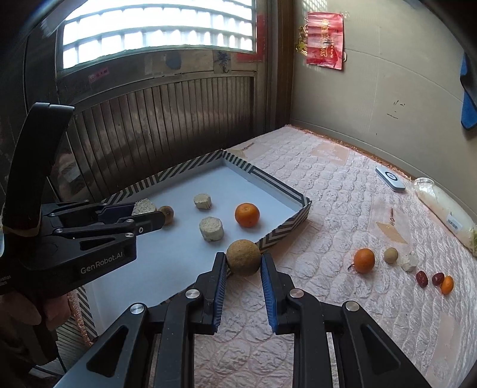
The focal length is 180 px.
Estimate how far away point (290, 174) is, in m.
0.369
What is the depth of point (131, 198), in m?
0.290
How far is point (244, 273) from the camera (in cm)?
11.0
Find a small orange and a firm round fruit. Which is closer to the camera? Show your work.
Small orange: at (247, 214), depth ≈ 24.3 cm
Firm round fruit: at (363, 261), depth ≈ 18.6 cm
Depths: 18.6 < 24.3
Answer: firm round fruit
